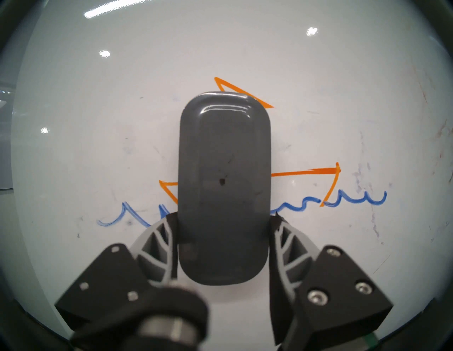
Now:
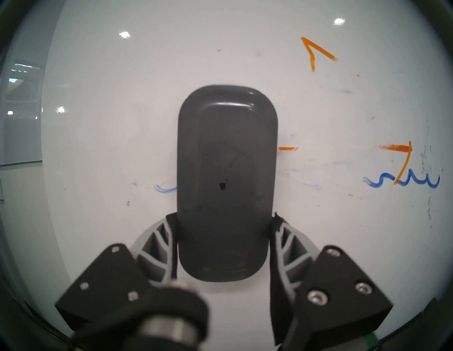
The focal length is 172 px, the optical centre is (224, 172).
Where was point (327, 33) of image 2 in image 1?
[239, 68]
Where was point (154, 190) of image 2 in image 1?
[97, 224]
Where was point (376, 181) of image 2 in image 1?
[298, 205]
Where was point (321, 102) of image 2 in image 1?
hidden
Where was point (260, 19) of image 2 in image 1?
[176, 64]
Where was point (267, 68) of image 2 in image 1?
hidden
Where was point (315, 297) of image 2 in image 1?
on the gripper
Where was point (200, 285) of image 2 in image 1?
hidden
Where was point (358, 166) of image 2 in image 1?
[276, 193]
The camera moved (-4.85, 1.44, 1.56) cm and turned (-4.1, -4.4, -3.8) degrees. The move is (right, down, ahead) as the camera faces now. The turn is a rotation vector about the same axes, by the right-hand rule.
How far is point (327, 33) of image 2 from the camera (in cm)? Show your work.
Match in image 1: (239, 68)
Lens distortion: too large to triangulate
Estimated depth ≈ 10.5 cm
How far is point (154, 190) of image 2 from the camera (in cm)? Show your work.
Match in image 1: (97, 224)
Lens distortion: too large to triangulate
Estimated depth ≈ 13.4 cm
